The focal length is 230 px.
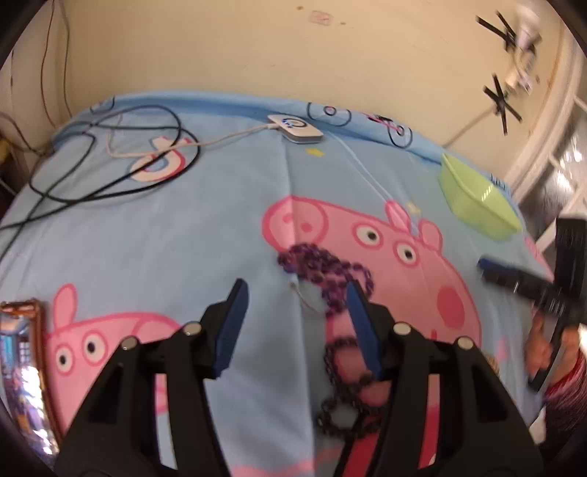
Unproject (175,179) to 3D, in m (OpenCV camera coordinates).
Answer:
(-0.123, -0.055, 0.205)

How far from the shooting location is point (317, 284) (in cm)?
16.4

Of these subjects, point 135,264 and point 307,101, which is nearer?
point 135,264

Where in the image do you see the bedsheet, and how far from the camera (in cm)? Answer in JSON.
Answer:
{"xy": [147, 235], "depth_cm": 15.4}

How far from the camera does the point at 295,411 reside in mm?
100

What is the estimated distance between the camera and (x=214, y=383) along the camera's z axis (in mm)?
101

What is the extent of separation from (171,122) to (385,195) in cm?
33.6

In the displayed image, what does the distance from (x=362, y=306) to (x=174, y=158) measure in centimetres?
25.1

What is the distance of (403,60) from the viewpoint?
0.994ft

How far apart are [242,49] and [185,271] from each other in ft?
1.195

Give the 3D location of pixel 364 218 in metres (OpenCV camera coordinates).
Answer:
(0.071, -0.015, 0.228)

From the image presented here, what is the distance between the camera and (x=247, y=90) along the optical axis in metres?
0.342

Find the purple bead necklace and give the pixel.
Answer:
(323, 268)

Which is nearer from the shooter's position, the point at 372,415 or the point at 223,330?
the point at 223,330

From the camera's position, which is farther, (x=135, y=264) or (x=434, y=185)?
(x=434, y=185)

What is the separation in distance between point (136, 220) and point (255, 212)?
109mm

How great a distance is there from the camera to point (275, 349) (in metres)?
0.125

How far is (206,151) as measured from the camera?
25.0 centimetres

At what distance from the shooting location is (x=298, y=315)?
143 millimetres
